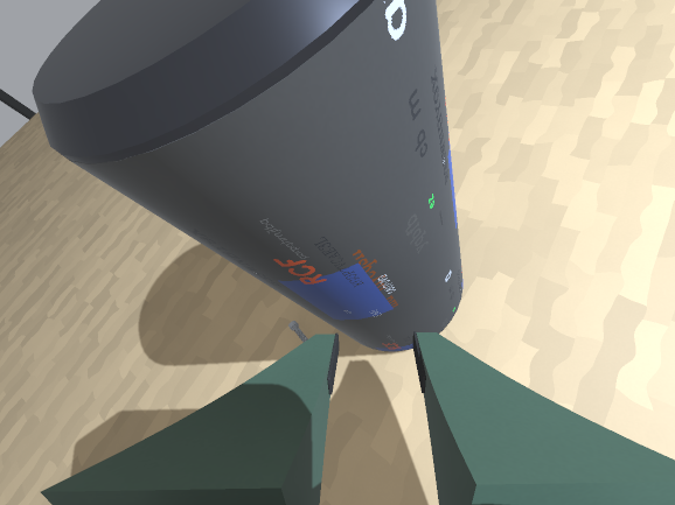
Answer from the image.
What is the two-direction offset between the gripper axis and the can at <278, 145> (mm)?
12 millimetres to the left; 57 millimetres up.
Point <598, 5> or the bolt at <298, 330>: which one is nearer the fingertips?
The bolt at <298, 330>.
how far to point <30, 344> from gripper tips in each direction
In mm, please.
270 millimetres to the left; 88 millimetres down; 106 millimetres forward.
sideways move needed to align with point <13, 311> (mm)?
321 millimetres to the left.
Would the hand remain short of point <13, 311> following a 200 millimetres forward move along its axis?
No.
